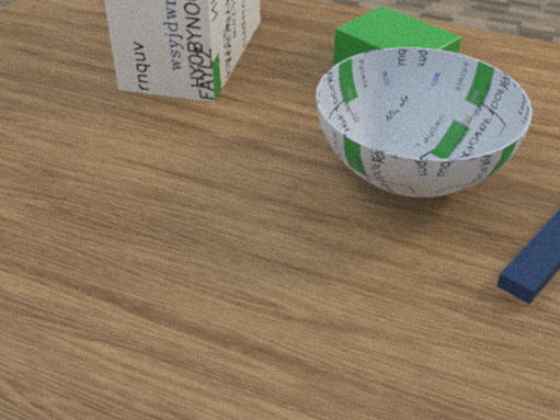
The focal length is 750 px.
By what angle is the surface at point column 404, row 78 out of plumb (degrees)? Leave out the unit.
25
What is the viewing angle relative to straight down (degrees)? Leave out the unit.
50
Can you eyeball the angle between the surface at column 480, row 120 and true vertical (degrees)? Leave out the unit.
38
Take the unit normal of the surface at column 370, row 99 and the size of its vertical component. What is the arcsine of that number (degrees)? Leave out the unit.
35
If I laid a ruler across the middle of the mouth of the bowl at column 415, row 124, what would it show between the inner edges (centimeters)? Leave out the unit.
15.0
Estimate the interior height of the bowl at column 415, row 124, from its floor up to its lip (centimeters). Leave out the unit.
6.3
